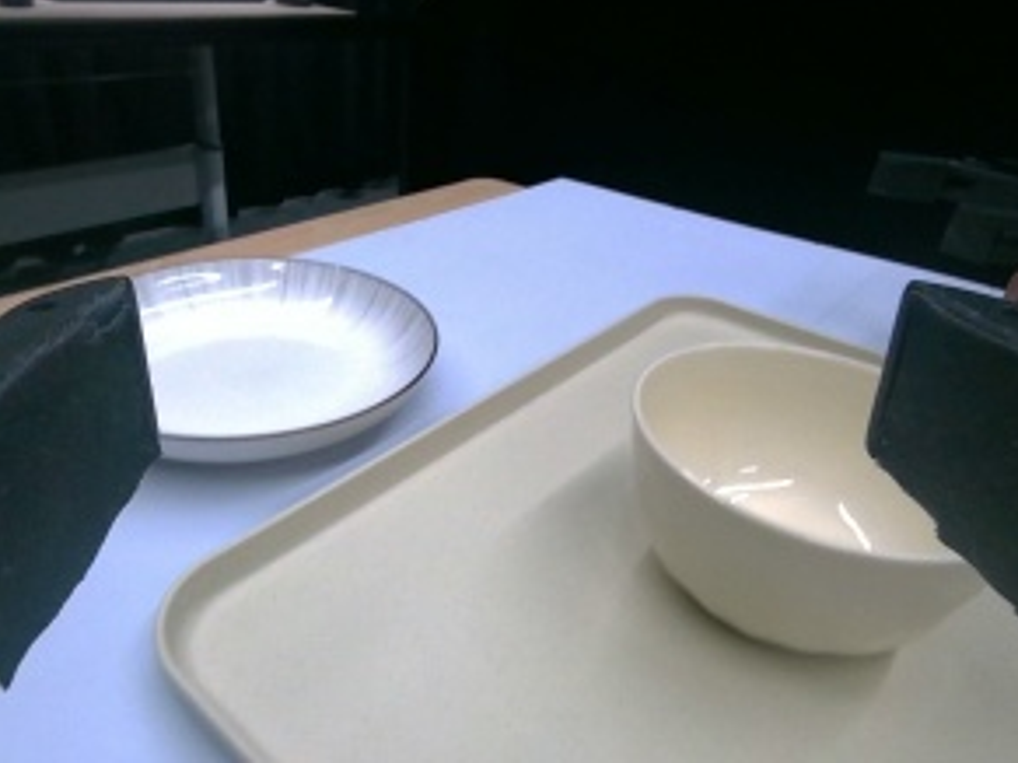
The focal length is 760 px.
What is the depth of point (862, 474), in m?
0.288
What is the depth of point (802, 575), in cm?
20.4
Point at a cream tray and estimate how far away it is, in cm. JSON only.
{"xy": [418, 621], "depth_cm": 24.7}
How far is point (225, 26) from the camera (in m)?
1.244
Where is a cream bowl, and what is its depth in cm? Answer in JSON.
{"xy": [785, 502], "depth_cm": 29.5}
